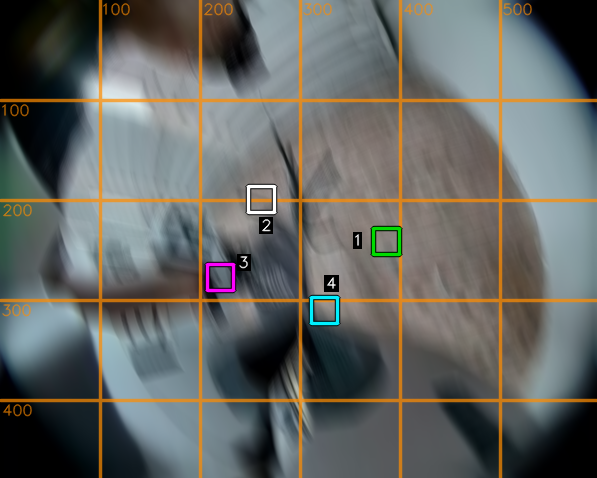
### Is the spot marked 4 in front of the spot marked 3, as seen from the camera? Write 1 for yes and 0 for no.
0

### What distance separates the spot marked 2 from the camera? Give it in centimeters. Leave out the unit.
114.6

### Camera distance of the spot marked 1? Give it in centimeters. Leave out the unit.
53.1

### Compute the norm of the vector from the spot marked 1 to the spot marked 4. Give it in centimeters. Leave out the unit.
44.3

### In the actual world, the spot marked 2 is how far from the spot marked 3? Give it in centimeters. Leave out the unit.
108.2

